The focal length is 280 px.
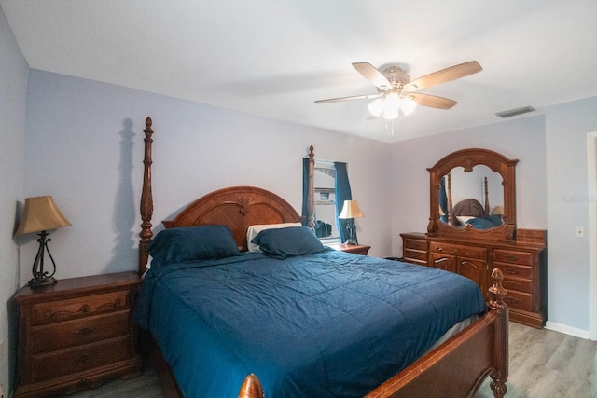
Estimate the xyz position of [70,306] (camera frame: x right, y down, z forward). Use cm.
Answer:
(-161, 76, 198)

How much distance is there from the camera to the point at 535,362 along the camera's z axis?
2.38 metres

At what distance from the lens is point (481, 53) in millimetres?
2029

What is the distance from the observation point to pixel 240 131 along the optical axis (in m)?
3.32

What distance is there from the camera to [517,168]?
356cm

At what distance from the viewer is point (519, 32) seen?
5.80 feet

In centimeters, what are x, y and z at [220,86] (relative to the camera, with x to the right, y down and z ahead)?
(-73, -105, 261)

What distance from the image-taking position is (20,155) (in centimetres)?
207

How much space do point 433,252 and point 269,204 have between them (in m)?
2.44

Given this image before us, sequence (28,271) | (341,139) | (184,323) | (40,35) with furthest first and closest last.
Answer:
(341,139)
(28,271)
(40,35)
(184,323)

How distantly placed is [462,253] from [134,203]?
3907mm

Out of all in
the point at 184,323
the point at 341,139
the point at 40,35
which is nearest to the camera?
the point at 184,323

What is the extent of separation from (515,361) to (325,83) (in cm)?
291

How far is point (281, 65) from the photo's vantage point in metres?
2.22

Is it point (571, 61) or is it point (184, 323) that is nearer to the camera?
point (184, 323)

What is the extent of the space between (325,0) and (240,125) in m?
2.00

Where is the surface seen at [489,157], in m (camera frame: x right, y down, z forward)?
(2.56, -0.55, 3.75)

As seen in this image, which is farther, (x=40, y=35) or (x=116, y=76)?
(x=116, y=76)

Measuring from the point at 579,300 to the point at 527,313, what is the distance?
1.56 ft

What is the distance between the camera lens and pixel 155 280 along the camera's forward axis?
6.82 feet

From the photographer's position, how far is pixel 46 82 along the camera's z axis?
7.51 ft

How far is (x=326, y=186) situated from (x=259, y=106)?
1.70 metres
